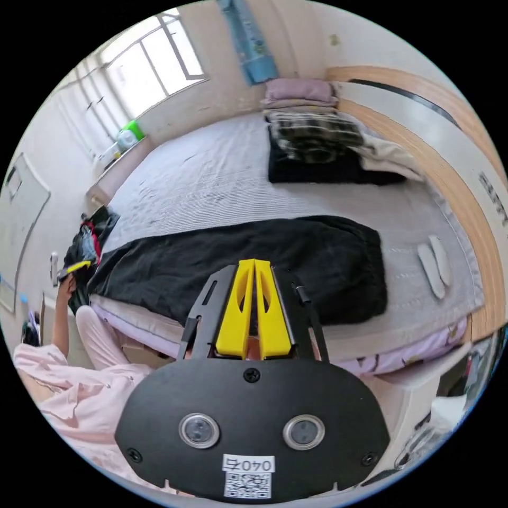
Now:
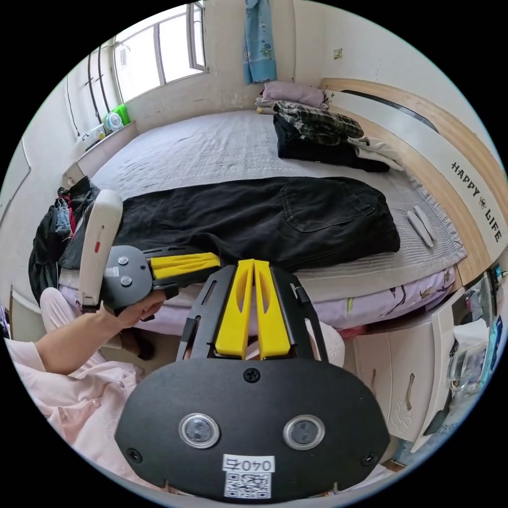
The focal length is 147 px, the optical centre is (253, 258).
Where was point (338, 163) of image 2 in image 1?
[339, 181]
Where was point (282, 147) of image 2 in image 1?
[272, 169]
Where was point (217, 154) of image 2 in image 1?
[212, 182]
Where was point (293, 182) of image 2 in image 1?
[262, 231]
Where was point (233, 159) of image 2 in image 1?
[224, 189]
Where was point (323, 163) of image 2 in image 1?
[319, 184]
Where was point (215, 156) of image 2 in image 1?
[210, 185]
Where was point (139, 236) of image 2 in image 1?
[142, 278]
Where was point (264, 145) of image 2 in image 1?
[258, 165]
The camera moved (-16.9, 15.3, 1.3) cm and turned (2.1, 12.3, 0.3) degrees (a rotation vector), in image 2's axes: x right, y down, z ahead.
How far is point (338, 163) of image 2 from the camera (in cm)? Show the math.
Same point in image 1: (339, 181)
Lens distortion: too large to triangulate
Estimated depth ~ 52.9 cm
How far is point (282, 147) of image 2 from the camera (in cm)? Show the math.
Same point in image 1: (272, 169)
Lens distortion: too large to triangulate
Estimated depth ~ 51.8 cm
